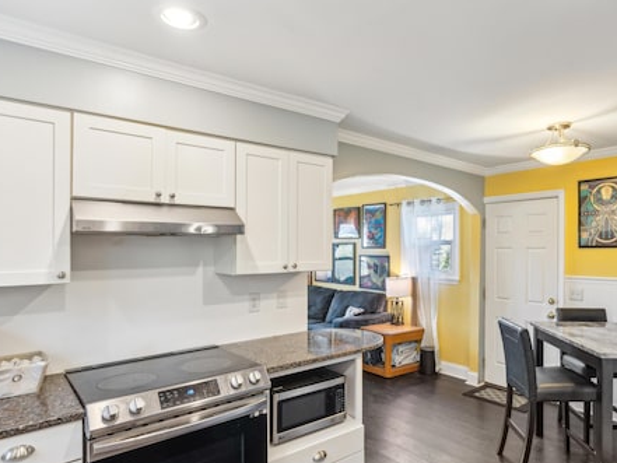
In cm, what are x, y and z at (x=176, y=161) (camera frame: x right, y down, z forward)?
(-70, -38, 237)

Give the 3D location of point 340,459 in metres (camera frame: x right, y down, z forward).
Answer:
(0.20, 1.38, 2.45)

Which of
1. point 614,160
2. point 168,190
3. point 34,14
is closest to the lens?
point 34,14

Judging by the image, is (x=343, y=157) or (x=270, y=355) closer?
(x=270, y=355)

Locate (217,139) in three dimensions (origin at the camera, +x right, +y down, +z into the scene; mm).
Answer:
(-508, -530, 2495)

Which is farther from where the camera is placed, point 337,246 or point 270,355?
point 337,246

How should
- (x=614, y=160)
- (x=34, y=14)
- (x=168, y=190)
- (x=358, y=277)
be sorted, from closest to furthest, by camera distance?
(x=34, y=14), (x=168, y=190), (x=614, y=160), (x=358, y=277)

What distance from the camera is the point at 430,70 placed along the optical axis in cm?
222

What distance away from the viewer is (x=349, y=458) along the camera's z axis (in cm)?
249

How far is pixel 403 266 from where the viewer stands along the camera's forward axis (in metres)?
5.43

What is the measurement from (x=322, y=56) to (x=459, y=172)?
108 inches

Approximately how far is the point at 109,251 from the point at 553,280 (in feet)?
12.8

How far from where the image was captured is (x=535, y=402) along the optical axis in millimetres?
2493

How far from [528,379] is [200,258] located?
2.24 m

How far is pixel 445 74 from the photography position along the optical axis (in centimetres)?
226

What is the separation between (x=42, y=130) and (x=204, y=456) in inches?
64.6

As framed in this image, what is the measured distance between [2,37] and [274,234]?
1545 millimetres

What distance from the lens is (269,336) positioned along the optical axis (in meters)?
2.87

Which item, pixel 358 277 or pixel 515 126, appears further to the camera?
pixel 358 277

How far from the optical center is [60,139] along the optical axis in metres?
2.07

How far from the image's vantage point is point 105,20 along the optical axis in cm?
193

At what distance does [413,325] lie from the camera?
5302 mm

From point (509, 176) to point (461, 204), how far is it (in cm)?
65
